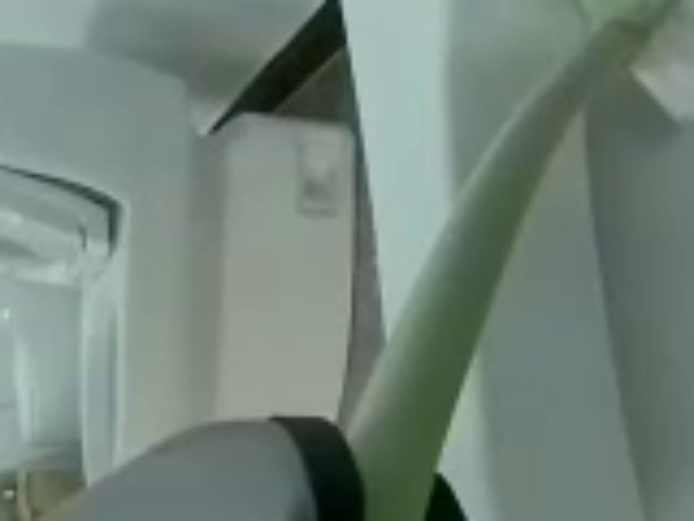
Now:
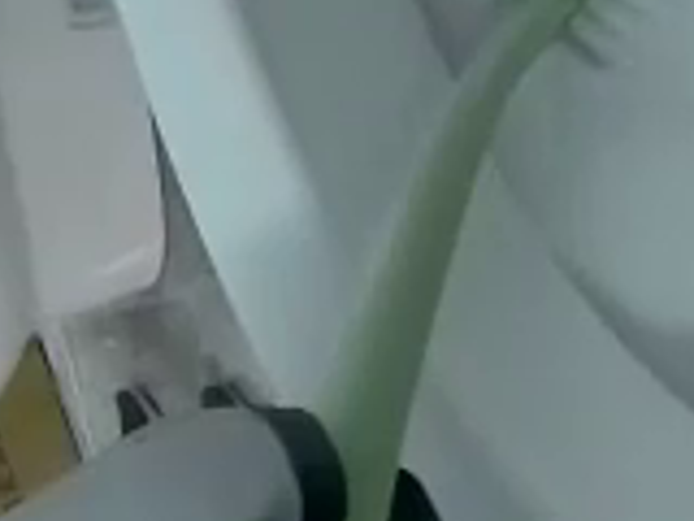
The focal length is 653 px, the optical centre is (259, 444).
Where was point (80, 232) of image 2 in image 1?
[264, 380]
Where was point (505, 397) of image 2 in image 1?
out of view
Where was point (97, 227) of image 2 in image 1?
[280, 379]
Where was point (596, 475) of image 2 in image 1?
out of view
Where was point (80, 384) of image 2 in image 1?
hidden
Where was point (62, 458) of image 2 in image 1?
out of view
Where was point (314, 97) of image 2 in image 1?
[517, 459]
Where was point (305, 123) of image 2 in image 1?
[507, 480]
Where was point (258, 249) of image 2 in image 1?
out of view
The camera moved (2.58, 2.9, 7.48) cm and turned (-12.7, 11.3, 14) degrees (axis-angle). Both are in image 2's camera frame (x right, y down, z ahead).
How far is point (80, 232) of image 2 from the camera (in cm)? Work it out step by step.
Match in image 1: (264, 380)
Lens distortion: too large to triangulate
Estimated depth ≈ 100.2 cm
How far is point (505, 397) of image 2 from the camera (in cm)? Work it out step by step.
Match in image 1: out of view, so can't triangulate
Estimated depth ≈ 15.4 cm
